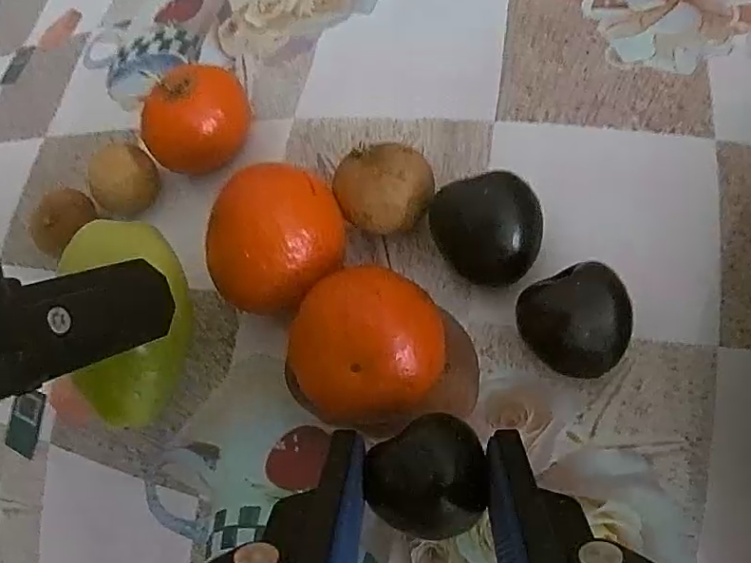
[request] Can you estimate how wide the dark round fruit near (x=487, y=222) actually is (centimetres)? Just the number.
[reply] 2.7
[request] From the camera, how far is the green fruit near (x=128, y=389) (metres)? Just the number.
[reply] 0.127
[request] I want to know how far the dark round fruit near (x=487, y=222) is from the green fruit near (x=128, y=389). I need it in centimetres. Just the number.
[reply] 9.6
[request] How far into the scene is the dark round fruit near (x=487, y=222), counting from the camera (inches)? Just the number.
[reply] 5.4
